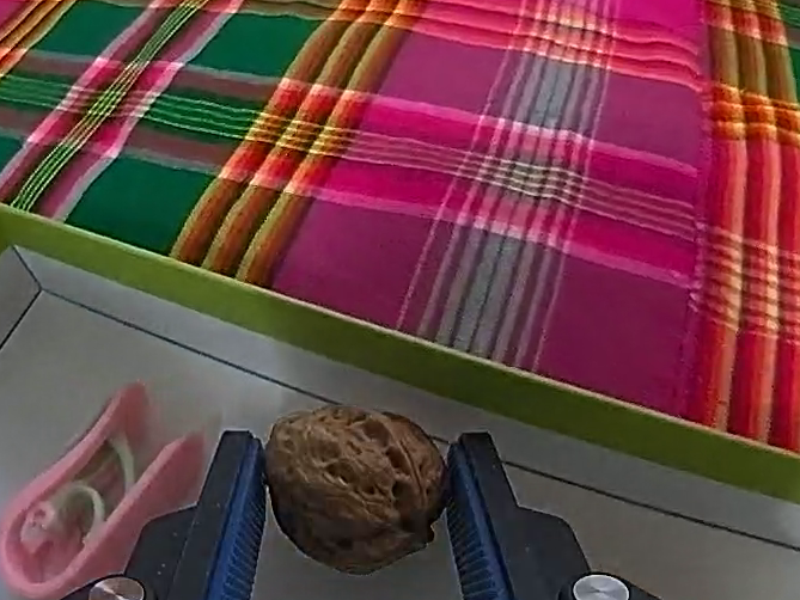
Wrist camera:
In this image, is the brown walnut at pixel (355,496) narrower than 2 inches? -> yep
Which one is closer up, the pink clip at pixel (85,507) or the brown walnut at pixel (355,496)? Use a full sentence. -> Between the pink clip at pixel (85,507) and the brown walnut at pixel (355,496), the one closer to the camera is the brown walnut.
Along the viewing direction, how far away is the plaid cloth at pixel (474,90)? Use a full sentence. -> The distance between the lens and the plaid cloth at pixel (474,90) is 20.9 centimeters.
